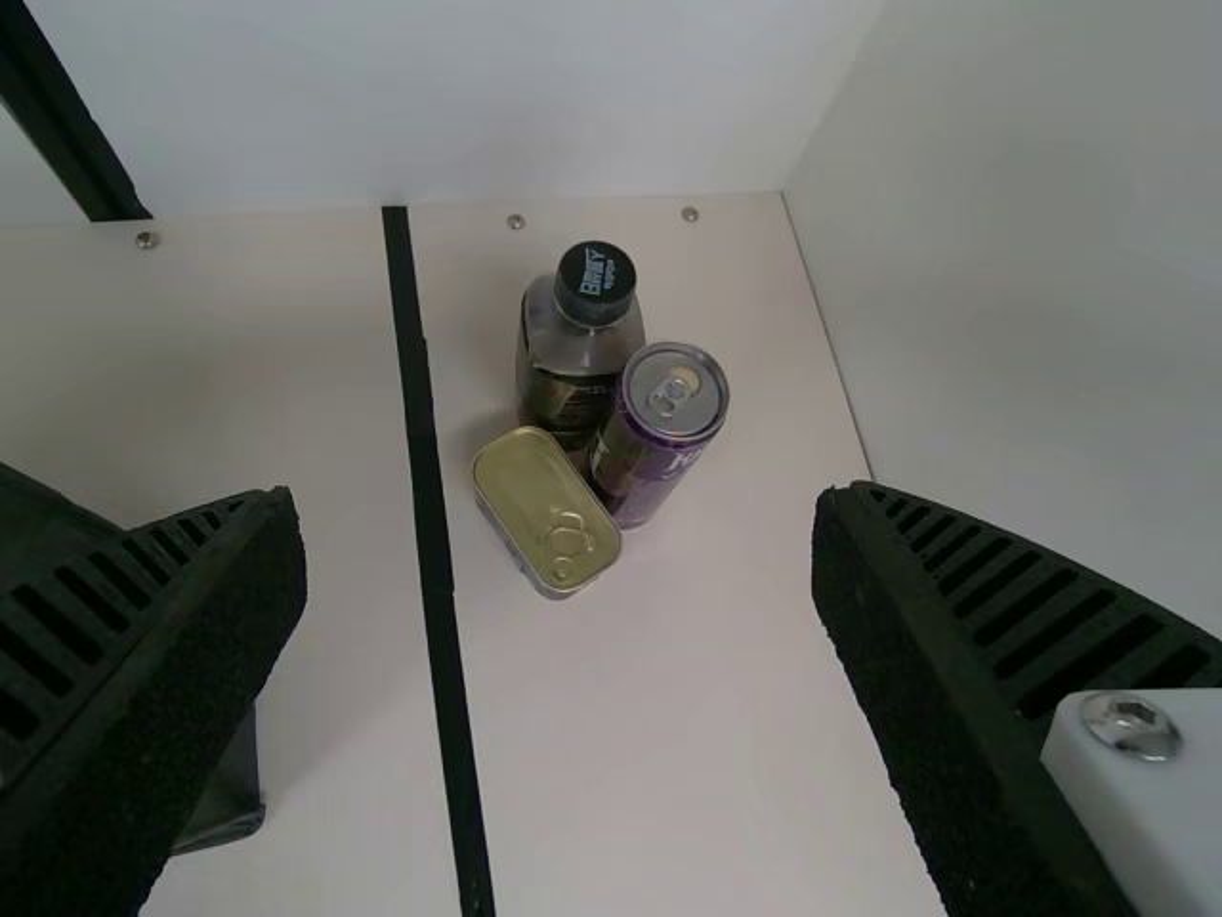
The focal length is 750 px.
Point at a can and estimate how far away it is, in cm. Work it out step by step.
Position in the image: (673, 392)
Endpoints: (616, 403), (692, 463)
Span in pixels = √((692 - 616)² + (463 - 403)²) = 97 px
Actual span ≈ 5.1 cm
Distance = focal length · actual span / span in pixels = 750 · 5.1 / 97 = 39.4 cm
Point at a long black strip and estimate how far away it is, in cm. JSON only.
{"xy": [405, 300], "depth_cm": 53.0}
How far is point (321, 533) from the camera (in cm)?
46.1
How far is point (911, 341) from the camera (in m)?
0.492
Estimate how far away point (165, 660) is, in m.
0.073
